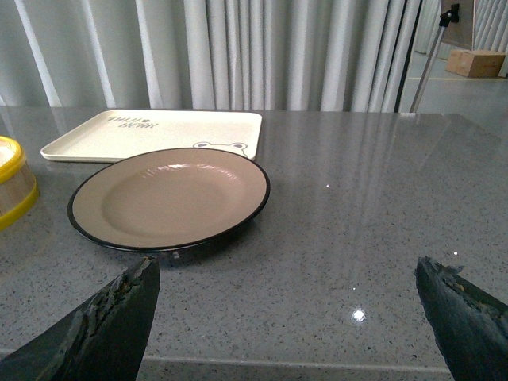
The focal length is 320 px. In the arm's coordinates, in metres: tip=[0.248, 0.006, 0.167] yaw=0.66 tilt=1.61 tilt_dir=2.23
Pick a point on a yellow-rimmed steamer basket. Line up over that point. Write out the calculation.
Yellow-rimmed steamer basket: at (18, 184)
Going straight down, the gripper lands: below the picture
Error right in the picture ≈ -0.307 m
Error up in the picture ≈ 0.276 m
Picture right, in the arm's axes = (cos(yaw), sin(yaw)) = (cos(0.66), sin(0.66)) = (0.790, 0.613)
Picture up, in the arm's axes = (-sin(yaw), cos(yaw)) = (-0.613, 0.790)
Move = error right · picture right + error up · picture up = -0.307 · (0.790, 0.613) + 0.276 · (-0.613, 0.790) = (-0.412, 0.030) m
Target = tip + move = (0.248, 0.006) + (-0.412, 0.030) = (-0.164, 0.036) m
Length of the move = √((-0.412)² + 0.030²) = 0.413 m
Already lined up (within 0.02 m)? 0.413 ≥ 0.02, so no
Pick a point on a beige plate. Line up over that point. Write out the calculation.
Beige plate: at (168, 198)
Going straight down, the gripper lands: below the picture
Error right in the picture ≈ -0.120 m
Error up in the picture ≈ 0.273 m
Picture right, in the arm's axes = (cos(yaw), sin(yaw)) = (cos(0.66), sin(0.66)) = (0.790, 0.613)
Picture up, in the arm's axes = (-sin(yaw), cos(yaw)) = (-0.613, 0.790)
Move = error right · picture right + error up · picture up = -0.120 · (0.790, 0.613) + 0.273 · (-0.613, 0.790) = (-0.262, 0.142) m
Target = tip + move = (0.248, 0.006) + (-0.262, 0.142) = (-0.014, 0.148) m
Length of the move = √((-0.262)² + 0.142²) = 0.298 m
Already lined up (within 0.02 m)? 0.298 ≥ 0.02, so no
